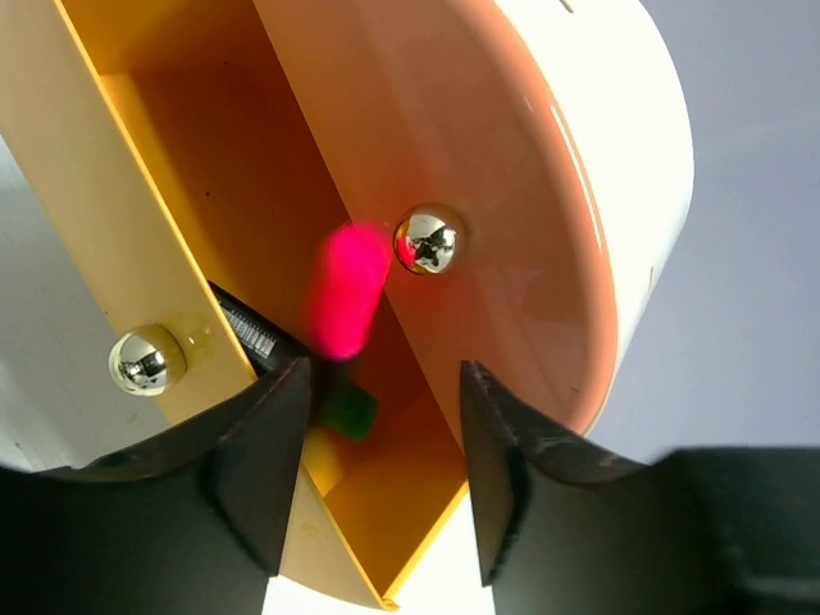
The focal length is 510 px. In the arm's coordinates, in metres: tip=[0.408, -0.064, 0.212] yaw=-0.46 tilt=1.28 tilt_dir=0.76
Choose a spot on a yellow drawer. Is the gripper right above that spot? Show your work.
Yellow drawer: at (158, 137)
Spot straight below the gripper: (126, 397)
Gap right in the image: about -0.036 m, after correcting for the viewing angle (in raw pixels, the point is right of the landing spot)
Gap up in the image: about 0.100 m
Image right, in the arm's axes = (cos(yaw), sin(yaw)) = (cos(-0.46), sin(-0.46)) = (0.896, -0.444)
Image up, in the arm's axes = (-sin(yaw), cos(yaw)) = (0.444, 0.896)
Move = gap right * image right + gap up * image up = -0.036 * (0.896, -0.444) + 0.100 * (0.444, 0.896) = (0.012, 0.106) m
Target = tip + move = (0.408, -0.064) + (0.012, 0.106) = (0.420, 0.042) m
Distance to move = sqrt(0.012^2 + 0.106^2) = 0.107 m
Lined up (within 0.02 m)? 0.107 >= 0.02, so no
